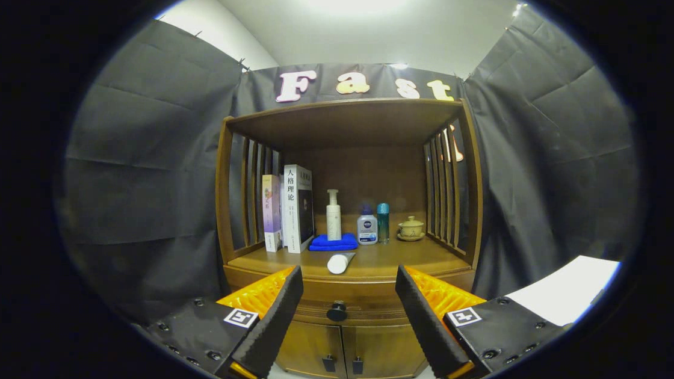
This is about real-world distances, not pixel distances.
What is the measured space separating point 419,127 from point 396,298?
0.49m

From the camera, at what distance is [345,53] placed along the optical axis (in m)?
2.31

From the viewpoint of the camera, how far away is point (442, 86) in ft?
5.11

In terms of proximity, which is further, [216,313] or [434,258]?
[434,258]

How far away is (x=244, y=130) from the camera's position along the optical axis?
0.47 m

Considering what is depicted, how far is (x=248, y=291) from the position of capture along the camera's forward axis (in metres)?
0.10

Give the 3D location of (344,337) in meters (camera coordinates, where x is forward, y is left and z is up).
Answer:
(0.306, -0.006, -0.362)

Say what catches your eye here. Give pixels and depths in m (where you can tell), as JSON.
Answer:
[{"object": "white pump bottle", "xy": [333, 215], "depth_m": 0.593}, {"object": "cabinet", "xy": [348, 346]}, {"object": "folded blue cloth", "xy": [333, 243], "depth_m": 0.533}, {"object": "round dark knob", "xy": [337, 311], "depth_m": 0.311}, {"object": "lidded cup", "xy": [410, 228], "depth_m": 0.563}]

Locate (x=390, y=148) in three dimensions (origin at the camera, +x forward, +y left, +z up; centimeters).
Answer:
(68.6, -19.4, 17.4)

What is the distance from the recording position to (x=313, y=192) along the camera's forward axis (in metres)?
0.72

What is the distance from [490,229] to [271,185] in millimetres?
1157

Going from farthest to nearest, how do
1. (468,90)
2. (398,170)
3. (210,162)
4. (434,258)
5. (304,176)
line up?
(468,90) > (210,162) > (398,170) > (304,176) > (434,258)

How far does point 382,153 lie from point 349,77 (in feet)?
4.43

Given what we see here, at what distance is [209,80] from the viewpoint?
92.4 centimetres

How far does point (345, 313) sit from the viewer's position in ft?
1.03

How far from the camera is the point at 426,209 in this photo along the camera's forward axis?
2.119 ft

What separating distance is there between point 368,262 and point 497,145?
1.21 m

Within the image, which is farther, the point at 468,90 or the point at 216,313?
the point at 468,90
